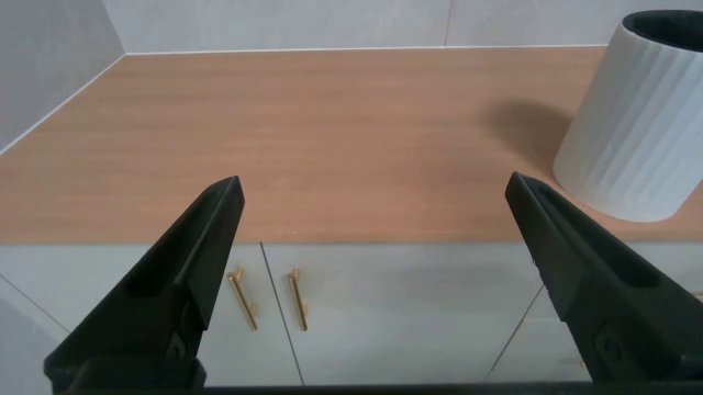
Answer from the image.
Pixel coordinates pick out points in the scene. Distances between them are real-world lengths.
Operator: Can you estimate how far pixel column 517, row 285 is from pixel column 643, row 130? Answer in a sentence.
Robot: The actual distance between pixel column 643, row 130 and pixel column 517, row 285 is close to 9.7 in.
Operator: depth check: pixel column 560, row 48 vs pixel column 643, row 130, which is farther
Answer in a sentence.
Robot: As for pixel column 560, row 48 and pixel column 643, row 130, the farther away is pixel column 560, row 48.
Operator: I need the actual distance from pixel column 24, row 301 to pixel column 685, row 181, not the on-screen one. Answer in a sentence.
Robot: As the crow flies, pixel column 24, row 301 to pixel column 685, row 181 is 34.3 in.
Operator: From where this photo was taken, how far away is pixel column 96, row 191? Answer in a sentence.
Robot: Pixel column 96, row 191 sits 18.8 in from the camera.
Operator: Depth of pixel column 685, row 181 from the viewer? Answer in a sentence.
Robot: Relative to the camera, pixel column 685, row 181 sits at a depth of 14.1 in.
Operator: what is distance of pixel column 517, row 285 to the camera
Answer in a sentence.
Robot: The estimated depth of pixel column 517, row 285 from the camera is 19.4 in.
Operator: Tell me how far into the scene pixel column 308, row 221 sits, measured from the camera. Answer in a sentence.
Robot: The camera is separated from pixel column 308, row 221 by 16.9 in.
